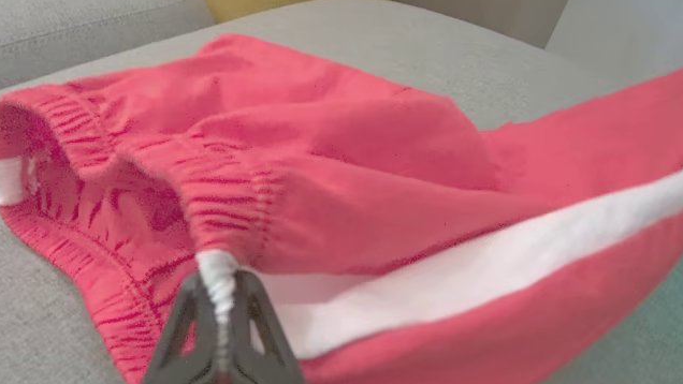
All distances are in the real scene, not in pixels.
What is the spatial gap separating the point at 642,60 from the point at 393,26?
2.115 feet

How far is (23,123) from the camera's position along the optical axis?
6.83 inches

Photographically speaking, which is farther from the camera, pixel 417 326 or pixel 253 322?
pixel 417 326

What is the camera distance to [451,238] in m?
0.151

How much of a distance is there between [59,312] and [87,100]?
0.250 feet

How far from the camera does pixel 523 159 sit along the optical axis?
0.253 meters

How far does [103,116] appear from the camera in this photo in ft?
0.548

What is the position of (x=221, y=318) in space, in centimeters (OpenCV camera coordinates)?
(-1.9, 2.1, 8.3)

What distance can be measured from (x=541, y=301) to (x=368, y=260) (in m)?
0.045

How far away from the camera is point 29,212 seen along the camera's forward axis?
0.192 metres

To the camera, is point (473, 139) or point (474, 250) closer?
point (474, 250)

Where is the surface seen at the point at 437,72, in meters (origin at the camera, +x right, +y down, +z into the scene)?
(0.068, -0.088, 0.425)

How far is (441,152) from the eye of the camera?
0.674ft

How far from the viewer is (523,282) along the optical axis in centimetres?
14.4

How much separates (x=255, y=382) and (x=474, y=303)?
78 millimetres

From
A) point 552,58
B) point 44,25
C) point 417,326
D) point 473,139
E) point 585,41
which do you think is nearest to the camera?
point 417,326

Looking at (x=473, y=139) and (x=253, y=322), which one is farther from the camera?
(x=473, y=139)

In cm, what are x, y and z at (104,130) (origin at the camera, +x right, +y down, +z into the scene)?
(-7.7, -2.1, 16.3)

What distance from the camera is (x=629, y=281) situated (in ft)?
0.537

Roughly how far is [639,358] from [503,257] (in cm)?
13.4

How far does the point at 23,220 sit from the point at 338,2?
446 mm

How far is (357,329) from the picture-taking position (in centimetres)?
12.2

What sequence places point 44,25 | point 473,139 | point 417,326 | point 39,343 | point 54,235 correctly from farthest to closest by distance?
point 44,25 > point 473,139 > point 54,235 > point 39,343 > point 417,326
